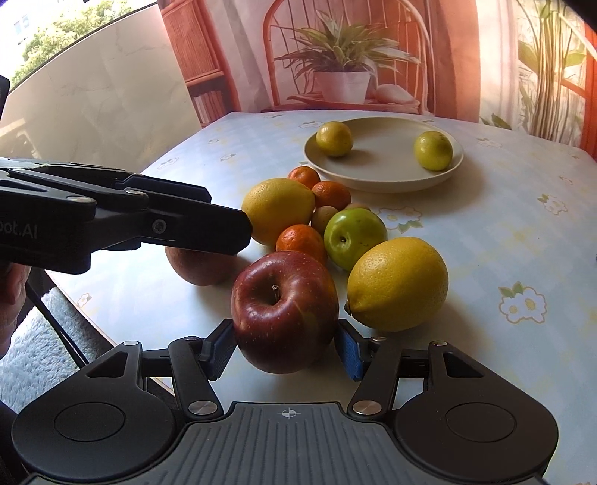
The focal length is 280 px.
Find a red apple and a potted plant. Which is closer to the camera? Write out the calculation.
Red apple: at (284, 297), depth ≈ 12.3 cm
Potted plant: at (343, 54), depth ≈ 49.5 cm
Comparison: 12.3 < 49.5
Answer: red apple
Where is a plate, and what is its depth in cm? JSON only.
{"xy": [380, 164], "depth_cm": 30.4}
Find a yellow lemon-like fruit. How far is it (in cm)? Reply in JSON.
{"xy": [399, 282], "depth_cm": 13.5}
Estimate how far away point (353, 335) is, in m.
0.108
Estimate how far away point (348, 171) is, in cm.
30.6
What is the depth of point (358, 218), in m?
0.184
